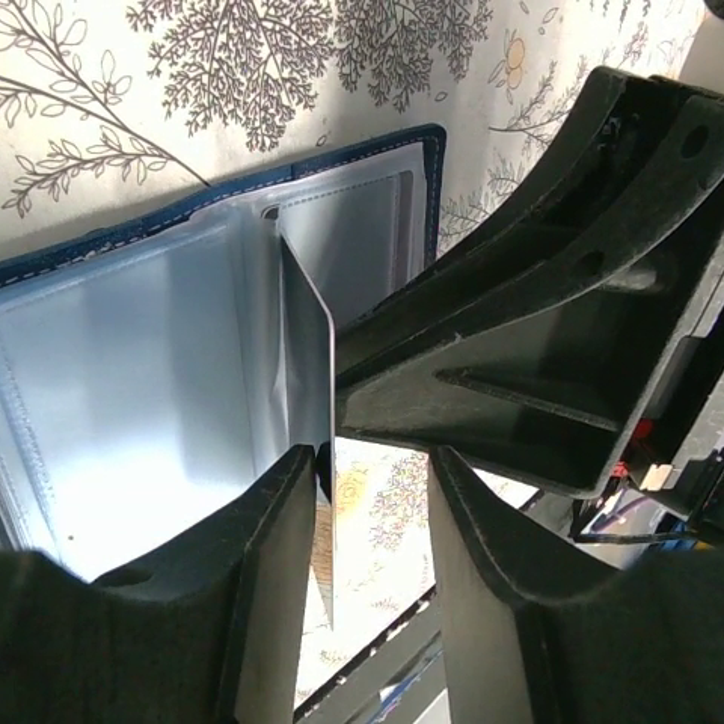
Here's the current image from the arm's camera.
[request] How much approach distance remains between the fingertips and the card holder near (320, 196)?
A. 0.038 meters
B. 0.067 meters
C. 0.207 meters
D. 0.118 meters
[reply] B
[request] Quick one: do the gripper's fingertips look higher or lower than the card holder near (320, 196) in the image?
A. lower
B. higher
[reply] A
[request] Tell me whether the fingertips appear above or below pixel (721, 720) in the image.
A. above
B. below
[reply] A
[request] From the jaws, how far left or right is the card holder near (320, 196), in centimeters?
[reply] 1.5 centimeters to the left
